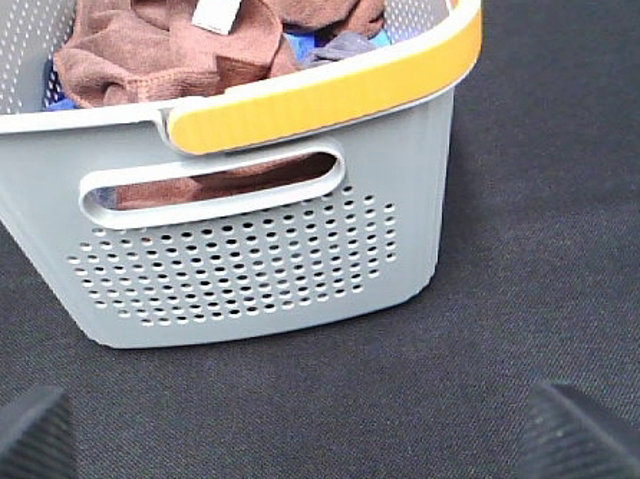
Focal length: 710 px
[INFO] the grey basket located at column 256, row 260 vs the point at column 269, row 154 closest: point at column 269, row 154
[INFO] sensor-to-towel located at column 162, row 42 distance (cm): 49.7
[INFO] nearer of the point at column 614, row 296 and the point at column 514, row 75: point at column 614, row 296
